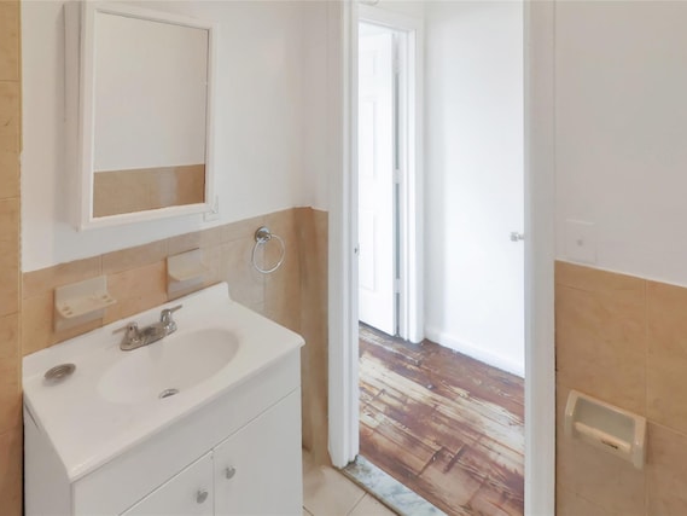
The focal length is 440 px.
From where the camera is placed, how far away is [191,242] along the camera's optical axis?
58.0 inches

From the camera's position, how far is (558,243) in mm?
1224

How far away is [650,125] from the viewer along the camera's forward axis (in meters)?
1.05

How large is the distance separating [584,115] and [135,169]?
4.02 feet

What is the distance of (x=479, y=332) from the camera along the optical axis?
2808 millimetres

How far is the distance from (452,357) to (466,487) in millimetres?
1099

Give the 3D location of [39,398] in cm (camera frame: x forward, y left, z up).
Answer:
(104, 73, -33)

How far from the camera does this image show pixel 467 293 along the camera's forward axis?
2820mm

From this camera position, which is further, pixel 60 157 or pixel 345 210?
pixel 345 210

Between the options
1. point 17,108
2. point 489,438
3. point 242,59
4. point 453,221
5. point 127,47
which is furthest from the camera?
point 453,221

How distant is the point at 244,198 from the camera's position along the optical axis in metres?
1.64

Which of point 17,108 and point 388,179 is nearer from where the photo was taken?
point 17,108

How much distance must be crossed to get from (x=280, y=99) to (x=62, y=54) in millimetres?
788

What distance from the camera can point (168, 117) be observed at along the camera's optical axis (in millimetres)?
1316

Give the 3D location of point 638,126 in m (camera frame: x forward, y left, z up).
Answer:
(1.07, -0.70, 0.31)

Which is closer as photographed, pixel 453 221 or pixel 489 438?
pixel 489 438

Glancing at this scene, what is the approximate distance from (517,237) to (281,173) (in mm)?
1404

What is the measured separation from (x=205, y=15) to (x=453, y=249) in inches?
77.6

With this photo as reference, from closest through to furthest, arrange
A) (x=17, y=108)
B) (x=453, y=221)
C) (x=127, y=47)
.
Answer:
1. (x=17, y=108)
2. (x=127, y=47)
3. (x=453, y=221)

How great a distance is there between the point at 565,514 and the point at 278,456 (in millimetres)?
872

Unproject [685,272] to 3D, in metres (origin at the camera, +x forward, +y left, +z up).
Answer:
(1.04, -0.79, -0.03)

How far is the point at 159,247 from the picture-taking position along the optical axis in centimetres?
138

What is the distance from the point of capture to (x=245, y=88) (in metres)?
1.59
